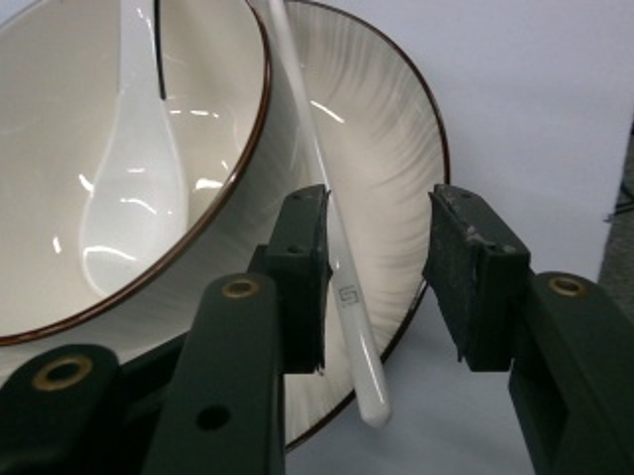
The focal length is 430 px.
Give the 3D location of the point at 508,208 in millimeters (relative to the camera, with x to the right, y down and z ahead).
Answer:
(67, -10, 146)

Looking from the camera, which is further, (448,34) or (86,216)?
(448,34)

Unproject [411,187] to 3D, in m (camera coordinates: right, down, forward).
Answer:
(0.031, -0.017, 0.140)

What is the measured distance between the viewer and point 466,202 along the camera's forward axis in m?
0.09

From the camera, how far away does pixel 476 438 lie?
0.399ft

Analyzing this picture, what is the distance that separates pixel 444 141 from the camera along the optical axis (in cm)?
12.5

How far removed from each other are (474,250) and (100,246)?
0.12m

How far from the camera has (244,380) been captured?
0.170 feet

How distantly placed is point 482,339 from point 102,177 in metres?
0.13

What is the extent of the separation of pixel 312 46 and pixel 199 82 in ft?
0.18

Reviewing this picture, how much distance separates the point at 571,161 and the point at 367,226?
76 millimetres

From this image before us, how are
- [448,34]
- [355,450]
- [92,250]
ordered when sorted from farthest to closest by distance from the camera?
[448,34] → [92,250] → [355,450]

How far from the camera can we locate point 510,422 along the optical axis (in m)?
0.12

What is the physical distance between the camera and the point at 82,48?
14.8 cm

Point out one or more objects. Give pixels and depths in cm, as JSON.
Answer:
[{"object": "white ceramic spoon", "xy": [135, 169], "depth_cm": 14.8}]

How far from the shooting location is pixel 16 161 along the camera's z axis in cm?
14.9

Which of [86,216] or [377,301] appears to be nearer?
[377,301]

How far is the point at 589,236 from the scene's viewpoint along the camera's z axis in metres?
0.13
